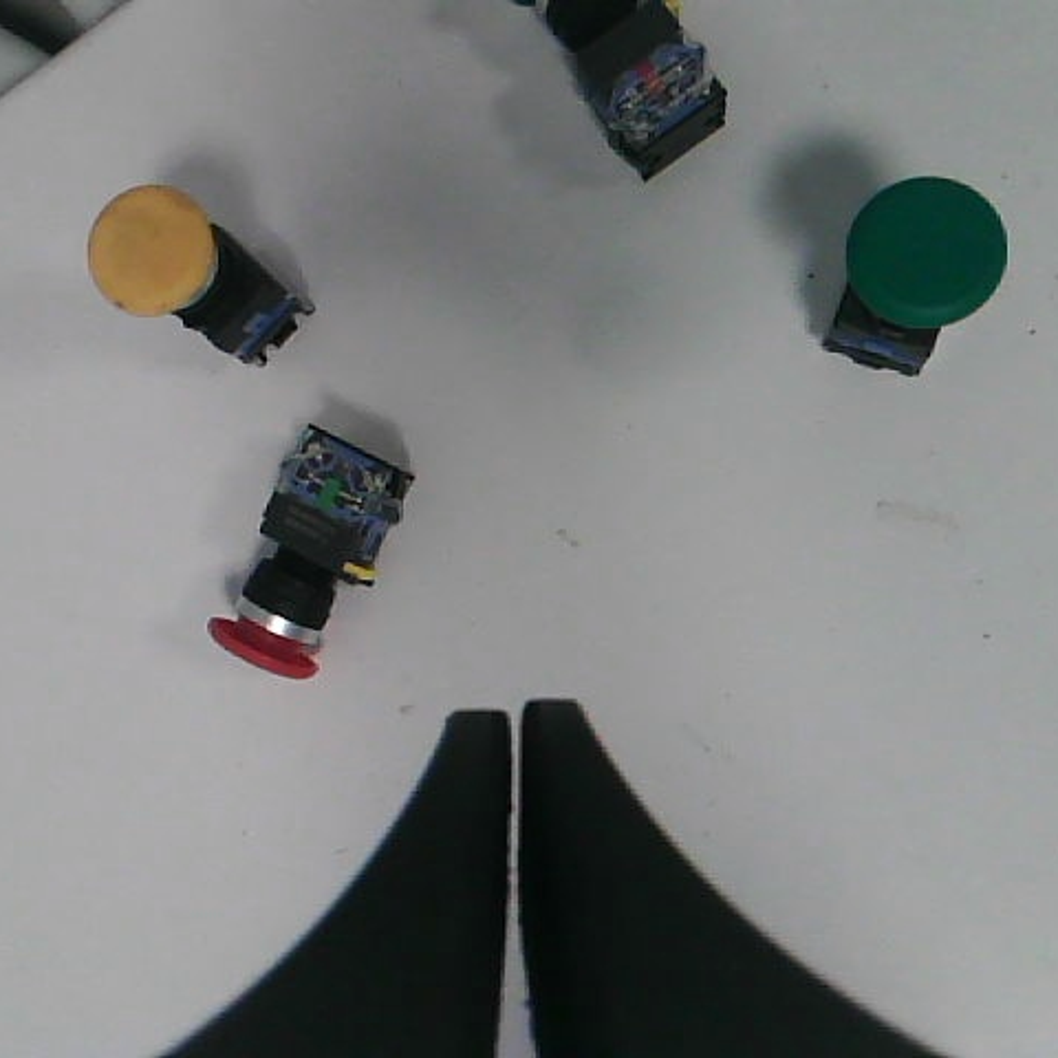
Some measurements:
(1) If a tool must reach the green button at (x=926, y=243) from the side facing the yellow button at (x=153, y=254), is that right or left, from the camera's view?
Solution: Left
(2) If the camera were centred on the yellow button at (x=153, y=254) and should pan to centre the green button at (x=926, y=243), which pan direction would be an error, right or left?
Solution: Left
